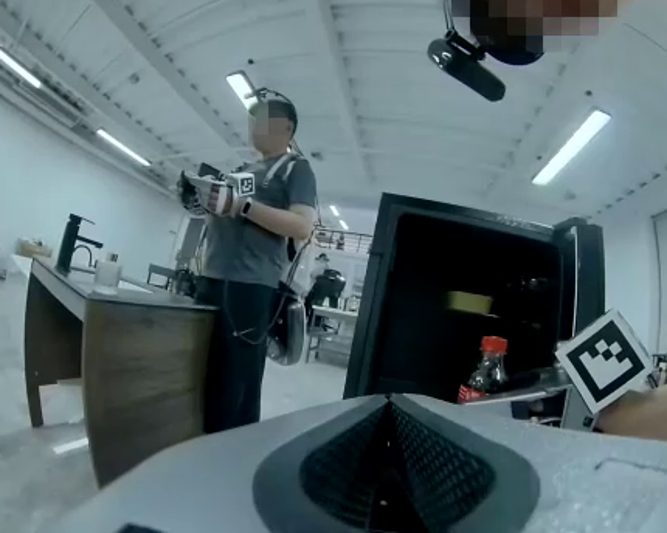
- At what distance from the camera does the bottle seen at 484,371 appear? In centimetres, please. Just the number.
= 21.5
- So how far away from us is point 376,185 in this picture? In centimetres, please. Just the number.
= 382.9
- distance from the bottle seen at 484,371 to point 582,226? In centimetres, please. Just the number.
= 33.4
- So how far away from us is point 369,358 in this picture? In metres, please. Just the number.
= 0.342
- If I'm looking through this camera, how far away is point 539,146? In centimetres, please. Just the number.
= 176.9
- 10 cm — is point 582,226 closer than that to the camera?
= no
